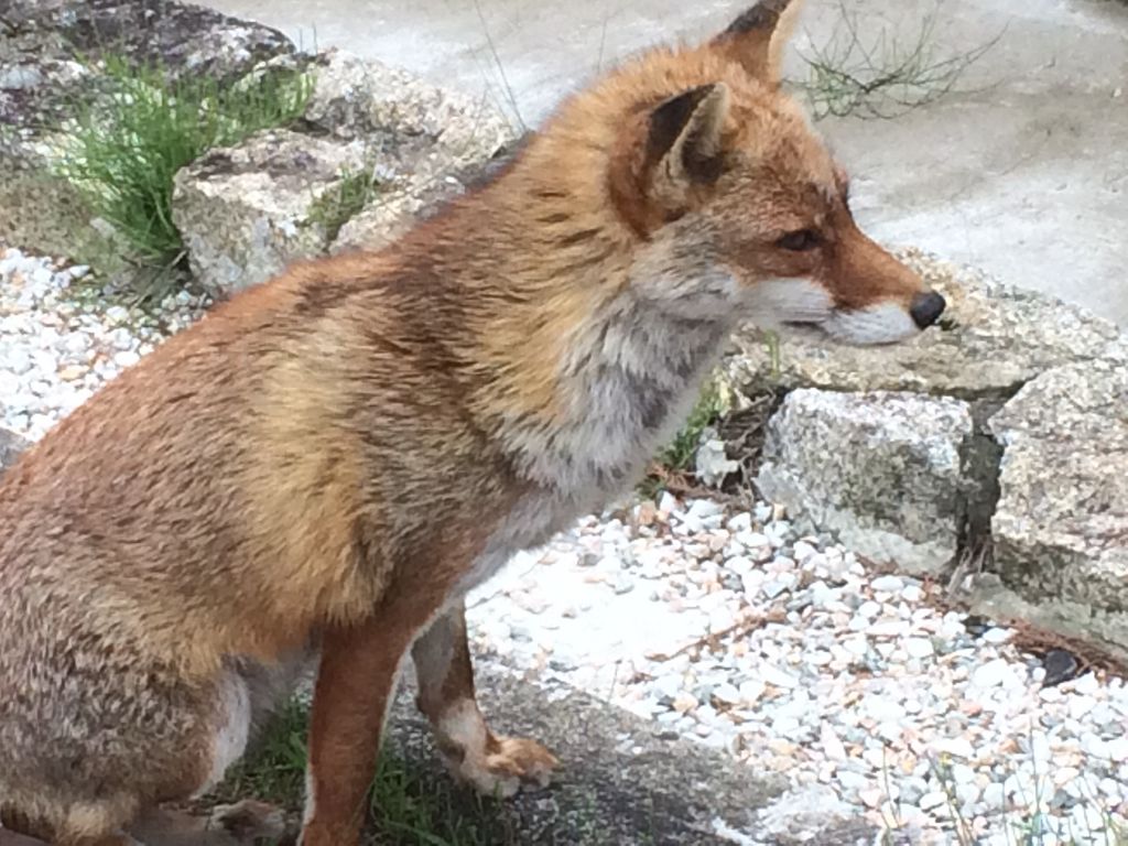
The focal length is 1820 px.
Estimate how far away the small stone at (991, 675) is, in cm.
417.6
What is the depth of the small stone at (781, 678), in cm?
423.4
